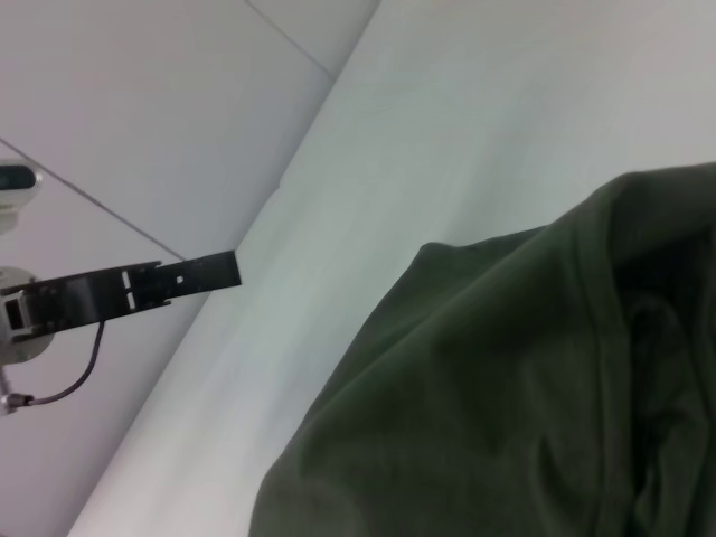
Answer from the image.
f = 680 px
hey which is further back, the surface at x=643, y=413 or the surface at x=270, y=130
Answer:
the surface at x=270, y=130
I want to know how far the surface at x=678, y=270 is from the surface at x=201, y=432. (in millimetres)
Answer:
About 472 mm apart.
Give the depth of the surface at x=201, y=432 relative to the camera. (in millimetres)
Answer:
That's 632 mm.
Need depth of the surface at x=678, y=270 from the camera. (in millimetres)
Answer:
Its depth is about 282 mm.
